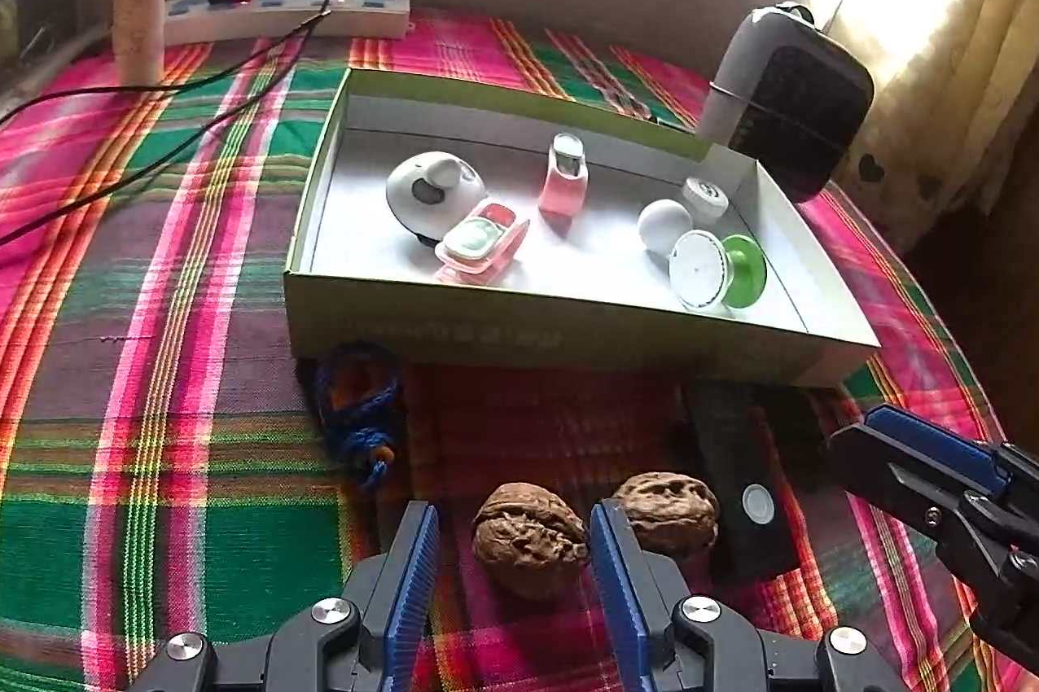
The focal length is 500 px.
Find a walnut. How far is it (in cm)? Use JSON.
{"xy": [528, 536], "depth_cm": 11.3}
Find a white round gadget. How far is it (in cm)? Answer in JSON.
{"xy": [696, 264], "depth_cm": 19.4}
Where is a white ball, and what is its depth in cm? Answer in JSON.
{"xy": [664, 221], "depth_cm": 20.7}
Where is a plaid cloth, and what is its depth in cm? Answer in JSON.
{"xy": [94, 466], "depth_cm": 10.4}
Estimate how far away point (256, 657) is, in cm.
6.8
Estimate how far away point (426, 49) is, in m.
0.315
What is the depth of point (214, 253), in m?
0.157
